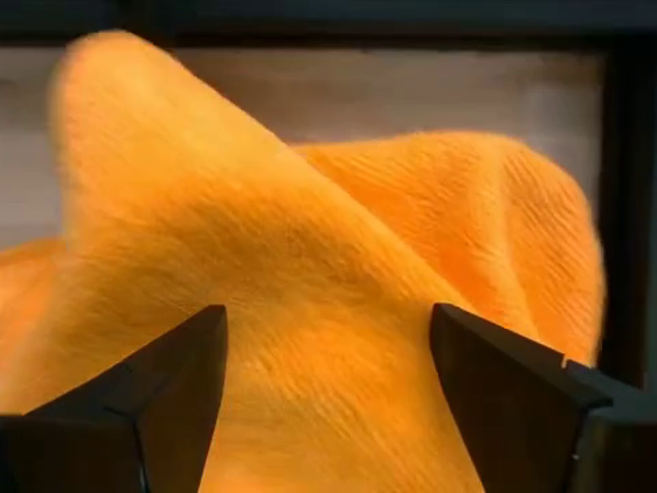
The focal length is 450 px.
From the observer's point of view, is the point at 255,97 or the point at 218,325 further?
the point at 255,97

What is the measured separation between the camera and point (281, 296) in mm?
112

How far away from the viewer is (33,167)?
137 mm

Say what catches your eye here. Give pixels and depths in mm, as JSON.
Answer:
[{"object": "towel", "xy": [299, 247], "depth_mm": 109}]

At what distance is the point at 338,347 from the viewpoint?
11.3 cm

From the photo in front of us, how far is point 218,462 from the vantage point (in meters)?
0.112

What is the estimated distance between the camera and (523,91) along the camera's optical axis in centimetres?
15.4

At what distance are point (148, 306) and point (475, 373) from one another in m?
0.075

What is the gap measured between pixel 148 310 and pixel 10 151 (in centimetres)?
8.1

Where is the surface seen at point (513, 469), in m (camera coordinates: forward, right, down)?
(0.077, 0.031, 0.037)

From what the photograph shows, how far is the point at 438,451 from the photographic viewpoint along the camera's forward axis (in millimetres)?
113

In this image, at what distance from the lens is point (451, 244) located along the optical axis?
4.81 inches

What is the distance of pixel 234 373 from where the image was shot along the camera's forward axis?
4.32 inches

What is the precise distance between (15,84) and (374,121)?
0.383 ft

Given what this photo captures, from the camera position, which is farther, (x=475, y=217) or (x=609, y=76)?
(x=609, y=76)

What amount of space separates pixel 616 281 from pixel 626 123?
0.173 feet

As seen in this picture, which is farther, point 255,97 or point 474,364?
point 255,97

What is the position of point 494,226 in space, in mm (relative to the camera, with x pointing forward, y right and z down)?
(123, 44, -5)
